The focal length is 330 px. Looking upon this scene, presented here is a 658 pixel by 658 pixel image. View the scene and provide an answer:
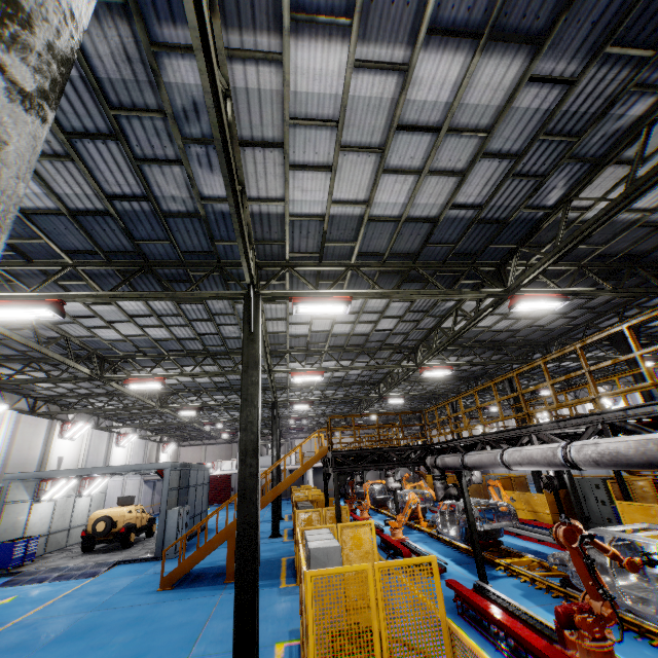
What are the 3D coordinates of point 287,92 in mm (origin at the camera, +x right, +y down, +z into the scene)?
(-658, -3745, 5199)

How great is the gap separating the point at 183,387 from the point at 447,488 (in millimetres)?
17160

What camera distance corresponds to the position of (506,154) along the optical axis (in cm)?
663

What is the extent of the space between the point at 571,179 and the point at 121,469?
22.2 metres

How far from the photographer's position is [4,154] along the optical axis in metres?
0.77

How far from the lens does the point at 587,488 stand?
52.9 ft

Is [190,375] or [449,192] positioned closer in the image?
[449,192]

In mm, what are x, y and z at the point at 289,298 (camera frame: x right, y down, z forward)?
(-1089, -835, 9055)

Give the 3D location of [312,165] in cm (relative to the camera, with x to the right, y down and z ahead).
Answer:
(-34, -327, 657)

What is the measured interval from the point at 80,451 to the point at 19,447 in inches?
251

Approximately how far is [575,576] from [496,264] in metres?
8.41

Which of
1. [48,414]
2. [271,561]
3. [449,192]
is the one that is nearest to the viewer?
[449,192]

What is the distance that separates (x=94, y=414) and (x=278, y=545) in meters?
20.1

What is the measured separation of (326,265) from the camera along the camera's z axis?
9570 millimetres

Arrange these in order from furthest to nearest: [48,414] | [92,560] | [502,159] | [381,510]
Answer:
[381,510] → [48,414] → [92,560] → [502,159]

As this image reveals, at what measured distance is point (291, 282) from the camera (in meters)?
10.6

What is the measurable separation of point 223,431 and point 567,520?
3472cm

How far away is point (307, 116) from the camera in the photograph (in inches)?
223

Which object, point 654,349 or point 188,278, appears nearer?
point 654,349

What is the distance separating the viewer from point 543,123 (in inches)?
239

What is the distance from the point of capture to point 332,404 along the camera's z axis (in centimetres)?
3078

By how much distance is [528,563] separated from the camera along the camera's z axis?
11.2 m

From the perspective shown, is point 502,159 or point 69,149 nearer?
point 69,149
